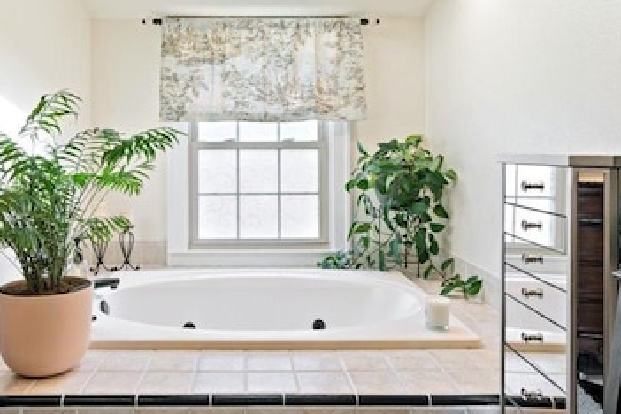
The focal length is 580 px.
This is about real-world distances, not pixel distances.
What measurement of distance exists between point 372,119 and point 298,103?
482mm

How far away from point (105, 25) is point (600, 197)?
276 centimetres

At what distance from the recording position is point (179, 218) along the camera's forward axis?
3.34 m

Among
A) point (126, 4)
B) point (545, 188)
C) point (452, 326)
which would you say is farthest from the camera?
point (126, 4)

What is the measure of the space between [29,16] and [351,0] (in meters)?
1.71

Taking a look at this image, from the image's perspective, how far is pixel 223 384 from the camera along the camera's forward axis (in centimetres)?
178

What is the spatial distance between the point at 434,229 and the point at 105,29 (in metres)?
2.16

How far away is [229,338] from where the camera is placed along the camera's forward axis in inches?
84.3

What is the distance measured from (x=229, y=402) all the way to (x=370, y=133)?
2124 mm

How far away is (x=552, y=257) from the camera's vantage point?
1474 mm

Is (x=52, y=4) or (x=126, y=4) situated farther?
(x=126, y=4)

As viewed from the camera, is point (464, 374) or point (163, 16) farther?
point (163, 16)

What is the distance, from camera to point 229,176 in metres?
3.47

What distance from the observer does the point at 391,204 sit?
3164 mm

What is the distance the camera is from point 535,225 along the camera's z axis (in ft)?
5.12

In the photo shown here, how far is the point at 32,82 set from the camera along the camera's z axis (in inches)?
93.3

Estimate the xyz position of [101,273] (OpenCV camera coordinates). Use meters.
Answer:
(-1.18, 0.37, 3.16)

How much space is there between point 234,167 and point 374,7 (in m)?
1.23

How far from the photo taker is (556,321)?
147 cm

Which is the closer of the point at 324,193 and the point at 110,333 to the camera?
the point at 110,333

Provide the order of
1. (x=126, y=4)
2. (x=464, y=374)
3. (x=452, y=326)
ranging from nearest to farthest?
(x=464, y=374), (x=452, y=326), (x=126, y=4)

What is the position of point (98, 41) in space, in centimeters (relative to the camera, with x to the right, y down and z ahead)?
(-124, -97, 316)

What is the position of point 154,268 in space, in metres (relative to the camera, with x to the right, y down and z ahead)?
(-0.91, 0.35, 3.31)
